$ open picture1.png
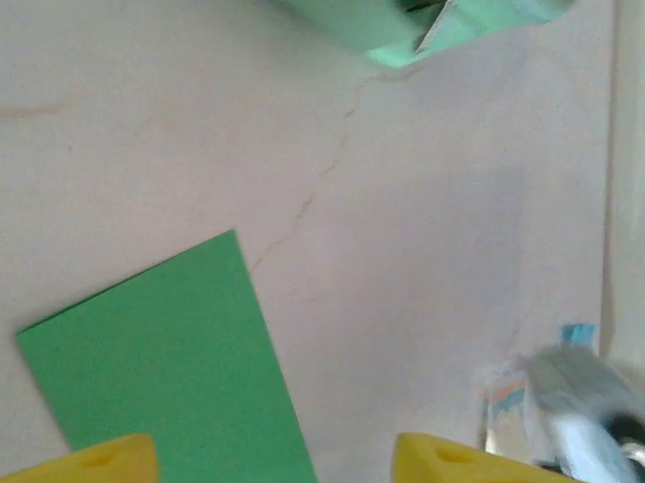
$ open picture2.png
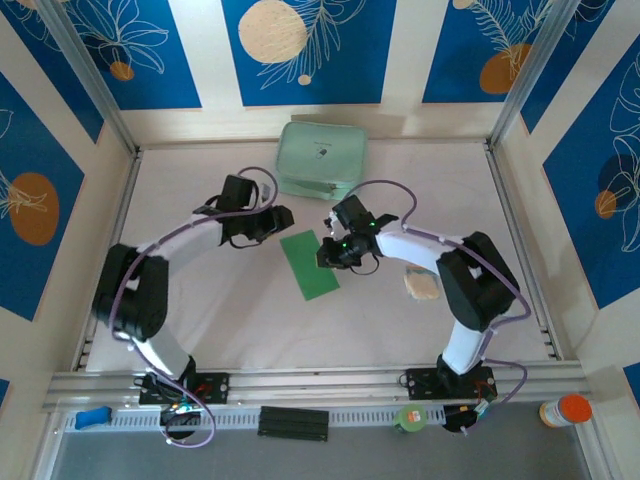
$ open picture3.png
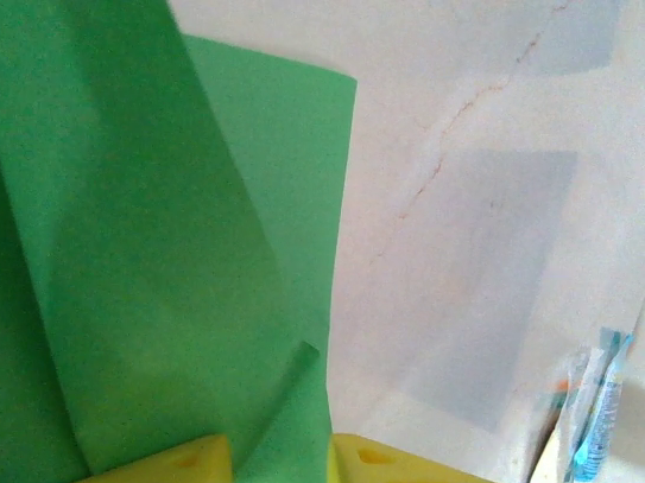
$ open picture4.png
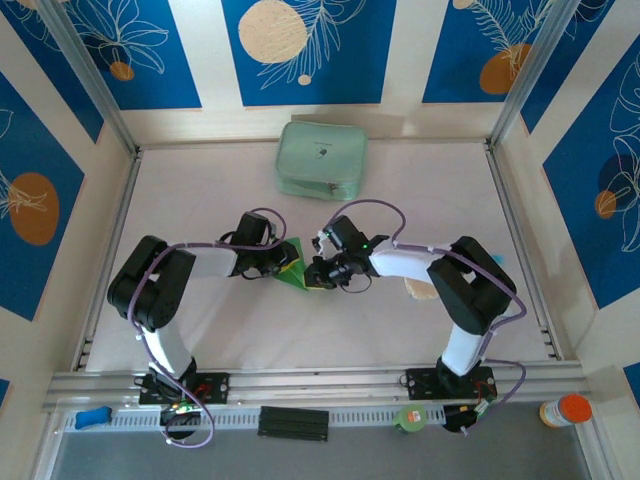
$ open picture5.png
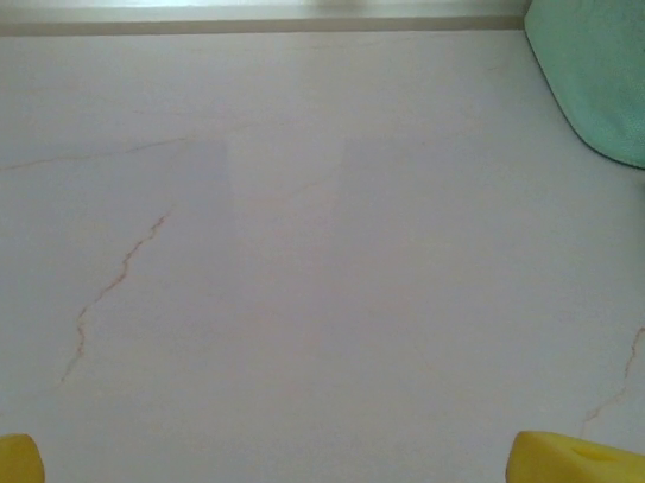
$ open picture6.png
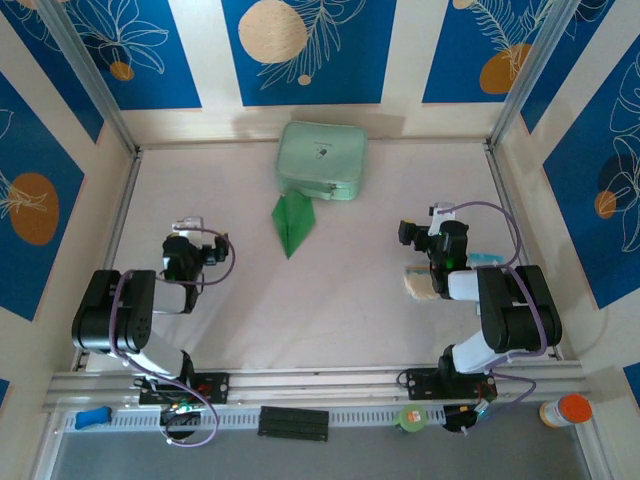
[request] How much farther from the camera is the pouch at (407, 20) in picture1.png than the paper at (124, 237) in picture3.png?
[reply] 13.1 centimetres
